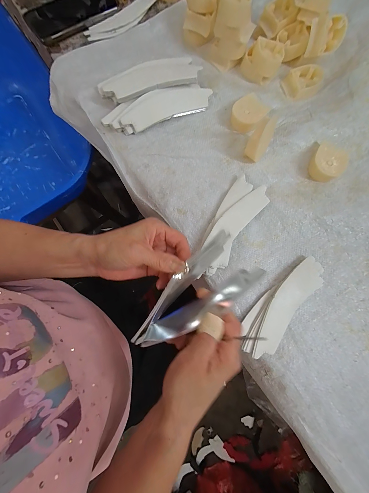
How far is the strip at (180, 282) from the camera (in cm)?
22.6
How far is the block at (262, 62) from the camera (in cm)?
34.7
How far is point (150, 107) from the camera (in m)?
0.32
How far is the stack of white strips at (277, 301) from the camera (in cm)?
28.3
